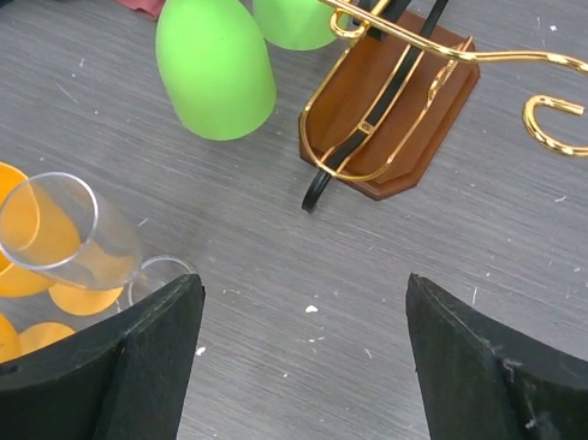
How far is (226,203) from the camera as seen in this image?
0.471m

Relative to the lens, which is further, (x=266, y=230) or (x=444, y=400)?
(x=266, y=230)

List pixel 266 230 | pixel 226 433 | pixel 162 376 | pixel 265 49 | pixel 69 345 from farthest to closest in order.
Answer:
pixel 266 230, pixel 226 433, pixel 265 49, pixel 162 376, pixel 69 345

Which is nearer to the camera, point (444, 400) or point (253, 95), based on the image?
point (444, 400)

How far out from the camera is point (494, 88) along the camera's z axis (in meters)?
0.505

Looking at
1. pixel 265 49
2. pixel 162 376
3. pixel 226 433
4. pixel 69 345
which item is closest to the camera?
pixel 69 345

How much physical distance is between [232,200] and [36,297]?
204 millimetres

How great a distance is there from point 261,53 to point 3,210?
18.9 cm

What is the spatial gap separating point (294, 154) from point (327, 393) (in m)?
0.234

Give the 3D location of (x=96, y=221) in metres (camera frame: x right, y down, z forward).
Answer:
(-0.101, 0.001, 0.246)

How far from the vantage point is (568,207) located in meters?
0.459

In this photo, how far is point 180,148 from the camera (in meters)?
0.491

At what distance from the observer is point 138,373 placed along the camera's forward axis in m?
0.097

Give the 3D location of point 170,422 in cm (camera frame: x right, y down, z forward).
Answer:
(-3.1, 5.1, 11.8)

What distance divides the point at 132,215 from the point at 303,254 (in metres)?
0.173

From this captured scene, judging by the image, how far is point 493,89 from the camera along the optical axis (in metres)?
0.504

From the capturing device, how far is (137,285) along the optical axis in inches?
17.56

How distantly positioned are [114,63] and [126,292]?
25.8 centimetres

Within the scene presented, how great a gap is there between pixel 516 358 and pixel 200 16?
0.906 feet

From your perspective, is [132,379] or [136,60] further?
[136,60]

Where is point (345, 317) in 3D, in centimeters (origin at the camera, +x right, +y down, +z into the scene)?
(4.8, 9.0, 43.1)

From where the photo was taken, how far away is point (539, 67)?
510mm

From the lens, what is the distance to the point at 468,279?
0.440 metres
